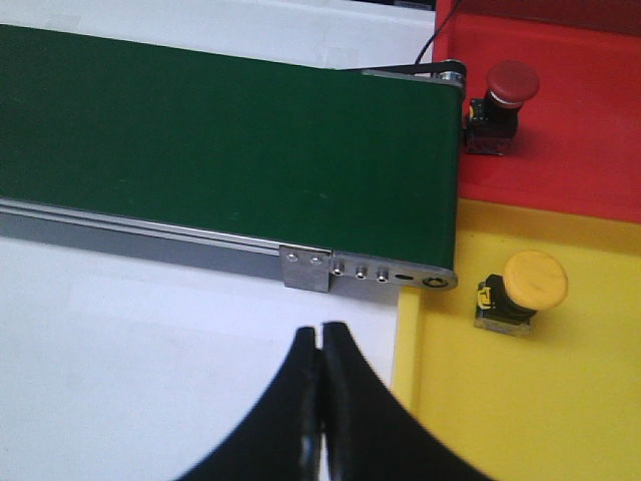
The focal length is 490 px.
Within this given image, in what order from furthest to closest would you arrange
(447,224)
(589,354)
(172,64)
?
(172,64), (589,354), (447,224)

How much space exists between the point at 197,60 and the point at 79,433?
0.901 feet

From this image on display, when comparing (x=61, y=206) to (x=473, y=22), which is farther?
(x=473, y=22)

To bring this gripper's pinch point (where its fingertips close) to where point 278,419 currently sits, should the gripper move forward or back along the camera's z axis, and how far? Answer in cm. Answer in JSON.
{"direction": "back", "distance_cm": 4.1}

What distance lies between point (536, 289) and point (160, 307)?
0.26m

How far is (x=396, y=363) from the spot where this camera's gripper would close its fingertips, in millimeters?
219

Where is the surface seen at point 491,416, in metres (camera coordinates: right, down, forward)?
(0.116, 0.125, 0.331)

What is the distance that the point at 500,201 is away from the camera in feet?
1.22

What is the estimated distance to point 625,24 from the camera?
0.48 m

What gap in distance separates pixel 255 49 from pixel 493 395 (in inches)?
14.53

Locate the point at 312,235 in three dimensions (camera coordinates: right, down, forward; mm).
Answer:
(-3, 5, 315)

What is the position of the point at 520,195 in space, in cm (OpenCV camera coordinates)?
(15.3, -2.5, 37.4)

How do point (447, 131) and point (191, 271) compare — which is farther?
point (191, 271)

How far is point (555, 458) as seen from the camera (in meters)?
0.32

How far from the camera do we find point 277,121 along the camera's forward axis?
1.164 ft

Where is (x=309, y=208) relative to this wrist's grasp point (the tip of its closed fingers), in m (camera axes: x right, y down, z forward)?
(-0.008, -0.045, 0.208)

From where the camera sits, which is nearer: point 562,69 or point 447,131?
point 447,131

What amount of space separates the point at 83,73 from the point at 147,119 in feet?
0.22

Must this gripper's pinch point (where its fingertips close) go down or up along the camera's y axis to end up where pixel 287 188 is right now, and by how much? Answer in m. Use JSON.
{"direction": "up", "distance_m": 0.059}

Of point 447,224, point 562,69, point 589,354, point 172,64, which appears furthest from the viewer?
point 562,69

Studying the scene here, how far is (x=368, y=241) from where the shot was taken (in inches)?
12.36

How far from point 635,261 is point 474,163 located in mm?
143

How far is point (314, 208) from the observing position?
32.4cm

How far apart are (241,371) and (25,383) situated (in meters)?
0.15

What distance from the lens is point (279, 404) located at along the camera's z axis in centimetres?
8.0

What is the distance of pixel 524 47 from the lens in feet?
1.59

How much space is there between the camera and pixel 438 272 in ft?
1.00
